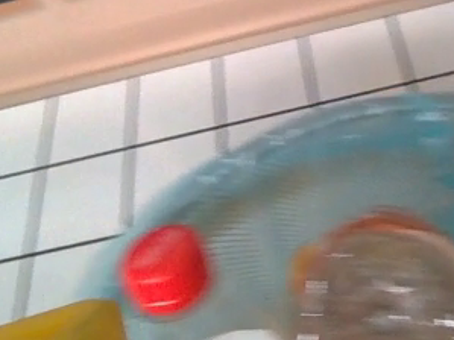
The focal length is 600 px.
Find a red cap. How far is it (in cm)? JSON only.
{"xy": [163, 270], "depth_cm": 21.0}
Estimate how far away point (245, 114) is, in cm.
62.5
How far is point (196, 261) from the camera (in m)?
0.22
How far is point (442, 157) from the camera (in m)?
0.25
